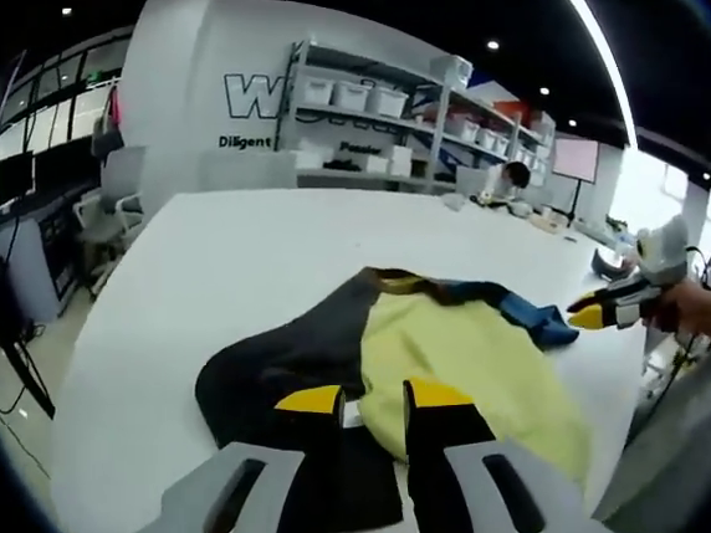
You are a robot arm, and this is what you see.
Q: nearer the camera? the blue sleeve at 533,316 or point 315,380
A: point 315,380
Q: Distance of the white table at 254,266 from the lens? Answer in m.
A: Close to 0.411 m.
Q: What depth does the camera see point 270,382 at? Answer in m.
A: It's roughly 0.195 m from the lens.
Q: Determine the additional camera distance of point 583,167 over point 450,295. Answer in m.
A: I'd say 1.062 m.
Q: What's the z-distance of point 480,93 from the camera? Answer in m.
A: I'd estimate 3.266 m.
Q: distance between the blue sleeve at 533,316 and the white table at 254,266? Answer in m.
A: 0.442 m or so.
Q: Estimate the distance between the camera and point 535,385. Answer in m.
A: Close to 0.214 m.
